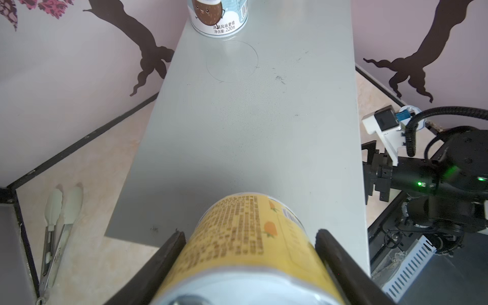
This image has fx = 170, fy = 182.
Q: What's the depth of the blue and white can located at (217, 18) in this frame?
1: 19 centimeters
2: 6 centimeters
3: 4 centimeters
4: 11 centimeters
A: 1: 19 centimeters
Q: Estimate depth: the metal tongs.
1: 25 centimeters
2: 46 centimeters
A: 2: 46 centimeters
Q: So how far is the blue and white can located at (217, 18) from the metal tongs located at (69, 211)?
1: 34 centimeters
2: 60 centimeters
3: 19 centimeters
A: 2: 60 centimeters
